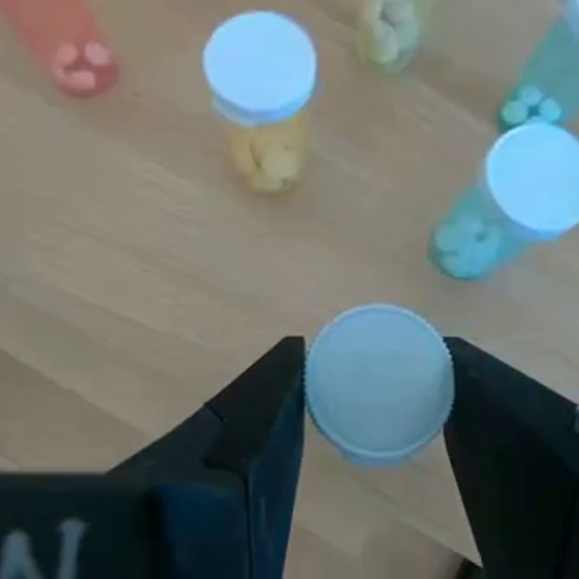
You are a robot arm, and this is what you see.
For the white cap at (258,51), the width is 2.6 centimeters.
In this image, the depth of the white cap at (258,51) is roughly 12.8 centimeters.
